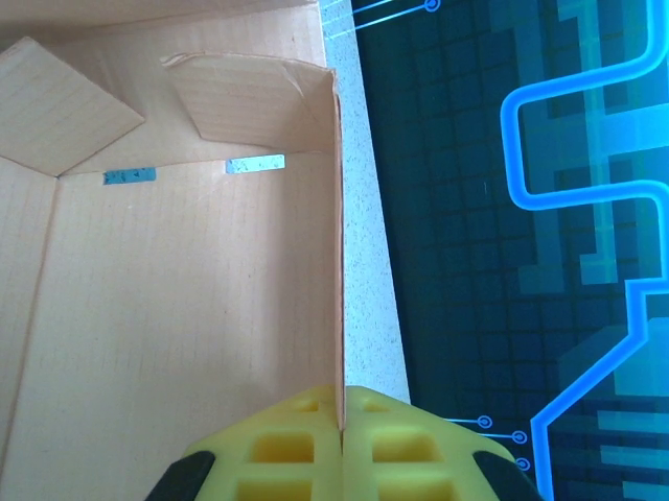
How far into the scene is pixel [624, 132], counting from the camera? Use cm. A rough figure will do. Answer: 41 cm
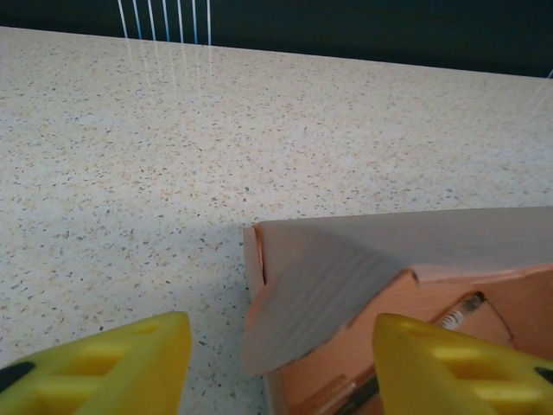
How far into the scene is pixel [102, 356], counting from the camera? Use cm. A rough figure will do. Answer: 7 cm
